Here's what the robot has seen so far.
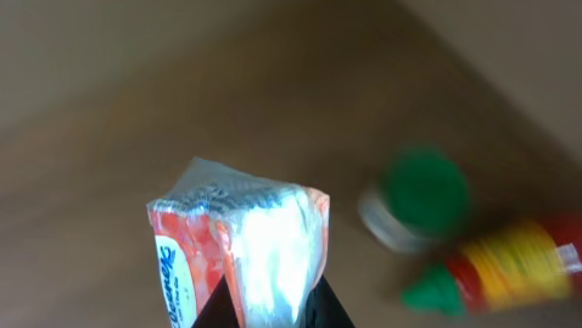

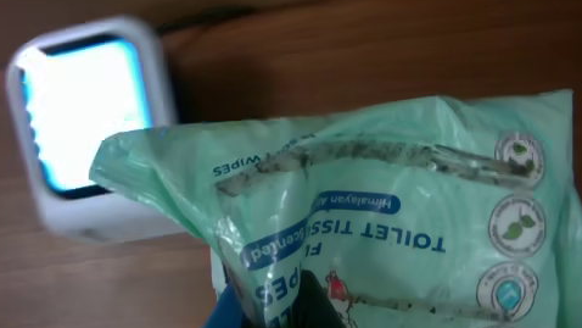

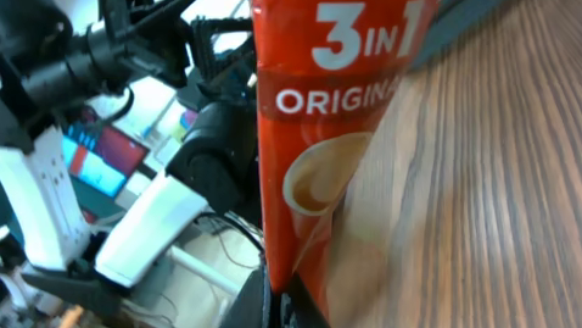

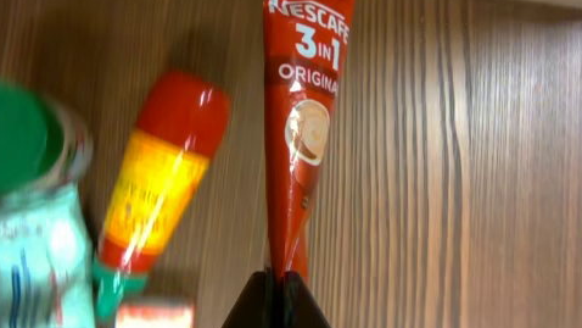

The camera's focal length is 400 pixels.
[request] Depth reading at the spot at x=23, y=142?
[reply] 8.7 in from the camera.
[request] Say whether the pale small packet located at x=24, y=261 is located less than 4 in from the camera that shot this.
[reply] nope
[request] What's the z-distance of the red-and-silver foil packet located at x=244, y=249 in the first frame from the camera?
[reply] About 3.0 in from the camera.
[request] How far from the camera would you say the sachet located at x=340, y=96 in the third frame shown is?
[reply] Looks like 2.4 in.
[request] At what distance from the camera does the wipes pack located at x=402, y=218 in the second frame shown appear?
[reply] Estimated at 3.9 in.
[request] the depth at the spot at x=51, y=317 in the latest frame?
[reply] 10.5 in, roughly.
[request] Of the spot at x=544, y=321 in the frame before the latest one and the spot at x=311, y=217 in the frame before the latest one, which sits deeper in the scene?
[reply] The spot at x=544, y=321 in the frame before the latest one lies farther out.
